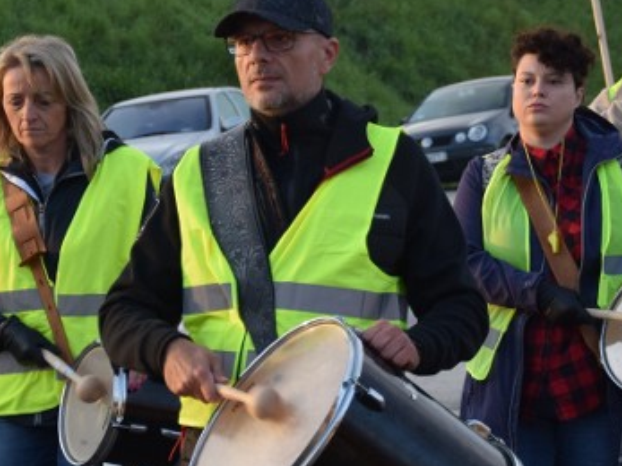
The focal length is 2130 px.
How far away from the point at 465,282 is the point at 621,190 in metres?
1.33

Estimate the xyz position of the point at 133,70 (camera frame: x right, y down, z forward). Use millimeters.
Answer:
(-2777, -2540, 33358)

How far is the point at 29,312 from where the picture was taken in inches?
225

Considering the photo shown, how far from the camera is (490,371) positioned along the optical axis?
564 cm

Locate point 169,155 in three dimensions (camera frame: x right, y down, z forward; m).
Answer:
(-1.48, -0.82, 22.36)

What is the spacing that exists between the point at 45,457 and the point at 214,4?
103ft

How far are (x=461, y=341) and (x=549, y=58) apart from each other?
146 cm

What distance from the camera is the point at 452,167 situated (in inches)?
1072

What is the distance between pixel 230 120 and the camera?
2381 cm

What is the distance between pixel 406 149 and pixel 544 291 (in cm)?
121

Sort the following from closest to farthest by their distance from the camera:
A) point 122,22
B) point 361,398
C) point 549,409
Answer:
point 361,398 < point 549,409 < point 122,22

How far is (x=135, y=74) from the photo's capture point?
3327cm

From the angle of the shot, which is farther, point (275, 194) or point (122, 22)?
point (122, 22)

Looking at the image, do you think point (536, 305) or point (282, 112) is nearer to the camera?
point (282, 112)

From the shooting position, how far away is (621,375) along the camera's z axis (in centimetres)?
560

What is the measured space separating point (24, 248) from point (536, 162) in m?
1.41

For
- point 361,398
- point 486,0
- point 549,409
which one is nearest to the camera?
point 361,398

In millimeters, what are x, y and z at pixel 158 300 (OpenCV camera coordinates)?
(-329, 145, 4621)

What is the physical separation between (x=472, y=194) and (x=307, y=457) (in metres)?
2.22

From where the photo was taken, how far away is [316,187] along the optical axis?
444 centimetres

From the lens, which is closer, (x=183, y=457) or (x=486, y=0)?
(x=183, y=457)

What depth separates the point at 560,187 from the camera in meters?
5.81

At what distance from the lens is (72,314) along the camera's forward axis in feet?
18.5
